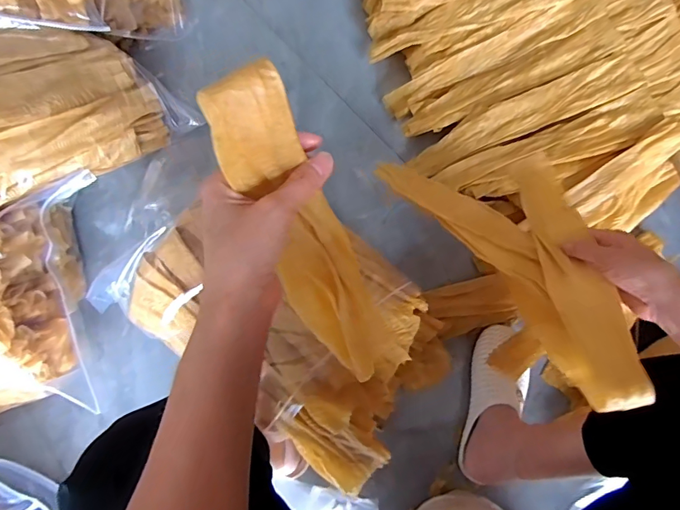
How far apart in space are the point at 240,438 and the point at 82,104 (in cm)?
63.8

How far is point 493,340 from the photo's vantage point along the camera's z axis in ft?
2.353

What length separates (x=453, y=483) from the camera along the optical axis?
2.305 feet

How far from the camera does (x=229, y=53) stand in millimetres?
881

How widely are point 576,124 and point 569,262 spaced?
14.35 inches

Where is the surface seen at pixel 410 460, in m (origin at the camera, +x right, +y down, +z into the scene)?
(0.113, 0.332, 0.712)

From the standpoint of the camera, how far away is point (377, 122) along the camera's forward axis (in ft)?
2.787

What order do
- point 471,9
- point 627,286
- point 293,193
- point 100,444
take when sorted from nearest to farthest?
point 293,193
point 100,444
point 627,286
point 471,9

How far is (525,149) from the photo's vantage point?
73.9 cm

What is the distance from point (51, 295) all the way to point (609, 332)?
2.440 feet

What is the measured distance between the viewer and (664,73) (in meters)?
0.715

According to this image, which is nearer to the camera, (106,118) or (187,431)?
(187,431)

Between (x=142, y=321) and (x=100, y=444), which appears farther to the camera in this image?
(x=142, y=321)

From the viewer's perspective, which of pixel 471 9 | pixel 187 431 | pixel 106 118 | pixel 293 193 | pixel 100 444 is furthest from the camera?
pixel 471 9

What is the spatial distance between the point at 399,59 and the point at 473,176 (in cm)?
30.5

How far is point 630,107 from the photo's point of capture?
68.8 cm

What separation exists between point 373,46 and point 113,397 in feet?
2.542

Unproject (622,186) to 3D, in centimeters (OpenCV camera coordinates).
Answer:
(45.2, -11.0, 70.6)

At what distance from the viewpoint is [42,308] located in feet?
2.175

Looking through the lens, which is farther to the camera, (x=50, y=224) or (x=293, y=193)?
(x=50, y=224)

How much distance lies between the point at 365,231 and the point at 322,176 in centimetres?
49.3

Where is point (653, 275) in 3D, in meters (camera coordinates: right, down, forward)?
(0.279, 0.018, 0.393)

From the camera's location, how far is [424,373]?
2.193 ft
